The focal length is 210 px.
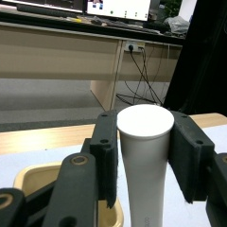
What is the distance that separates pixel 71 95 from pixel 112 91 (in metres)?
0.575

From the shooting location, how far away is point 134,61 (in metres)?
1.749

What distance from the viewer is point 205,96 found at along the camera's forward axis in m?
1.454

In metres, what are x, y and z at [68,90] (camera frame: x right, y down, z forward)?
(-0.498, -0.258, 2.327)

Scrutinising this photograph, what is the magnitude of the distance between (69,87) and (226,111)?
168.2 cm

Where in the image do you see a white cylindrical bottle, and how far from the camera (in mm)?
(145,160), 94 mm

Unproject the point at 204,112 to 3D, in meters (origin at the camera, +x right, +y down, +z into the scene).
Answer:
(0.678, -0.010, 1.485)

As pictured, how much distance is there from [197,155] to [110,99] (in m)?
1.838

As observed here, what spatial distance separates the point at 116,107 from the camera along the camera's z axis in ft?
6.797

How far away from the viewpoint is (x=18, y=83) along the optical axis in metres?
2.273

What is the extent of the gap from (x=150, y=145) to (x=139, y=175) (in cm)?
2.0

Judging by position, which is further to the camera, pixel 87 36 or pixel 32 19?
pixel 87 36

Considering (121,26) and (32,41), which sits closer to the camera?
(32,41)

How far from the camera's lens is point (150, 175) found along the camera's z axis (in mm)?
99

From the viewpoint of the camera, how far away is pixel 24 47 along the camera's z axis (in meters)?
1.442

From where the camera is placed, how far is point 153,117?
9.9cm

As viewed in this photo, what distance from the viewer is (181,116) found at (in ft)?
0.326

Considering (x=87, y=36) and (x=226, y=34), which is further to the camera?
(x=87, y=36)
